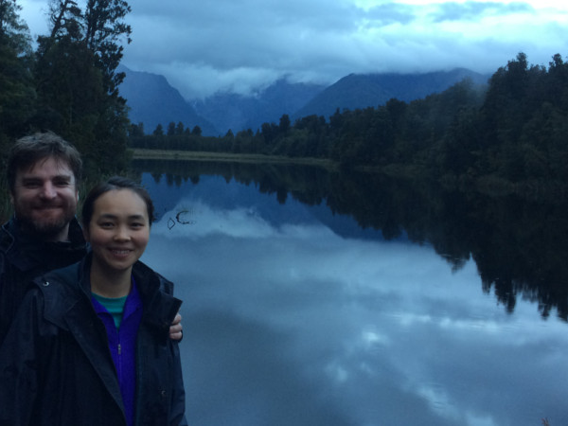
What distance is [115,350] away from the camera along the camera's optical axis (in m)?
2.04

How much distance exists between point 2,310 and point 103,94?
29.0 m

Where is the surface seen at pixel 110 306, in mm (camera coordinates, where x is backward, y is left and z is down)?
(-2098, 606, 325)

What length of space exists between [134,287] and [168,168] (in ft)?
231

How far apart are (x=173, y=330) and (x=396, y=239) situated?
19991mm

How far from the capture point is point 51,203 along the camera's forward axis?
85.1 inches

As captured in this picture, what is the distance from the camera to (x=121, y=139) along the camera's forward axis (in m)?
30.8

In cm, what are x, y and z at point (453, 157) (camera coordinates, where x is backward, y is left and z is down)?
(-6137, -1700, -555)

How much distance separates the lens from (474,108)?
211ft

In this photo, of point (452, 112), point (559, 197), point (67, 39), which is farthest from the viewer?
point (452, 112)

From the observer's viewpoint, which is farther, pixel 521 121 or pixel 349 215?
pixel 521 121

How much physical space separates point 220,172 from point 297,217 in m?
40.5

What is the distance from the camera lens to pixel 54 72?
25.9 meters

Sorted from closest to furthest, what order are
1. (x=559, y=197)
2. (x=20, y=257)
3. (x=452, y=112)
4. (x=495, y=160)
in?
(x=20, y=257)
(x=559, y=197)
(x=495, y=160)
(x=452, y=112)

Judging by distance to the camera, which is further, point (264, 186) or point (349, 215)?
point (264, 186)

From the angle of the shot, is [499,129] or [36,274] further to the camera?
[499,129]

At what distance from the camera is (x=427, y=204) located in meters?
34.5

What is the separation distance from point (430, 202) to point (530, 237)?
14.8 metres

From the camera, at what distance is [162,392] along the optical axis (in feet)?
6.88

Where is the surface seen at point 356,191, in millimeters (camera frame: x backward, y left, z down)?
(-44196, -5242, -1544)

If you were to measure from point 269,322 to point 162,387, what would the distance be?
28.8 ft

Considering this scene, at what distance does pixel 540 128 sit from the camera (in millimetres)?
51736

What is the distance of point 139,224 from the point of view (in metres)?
2.14
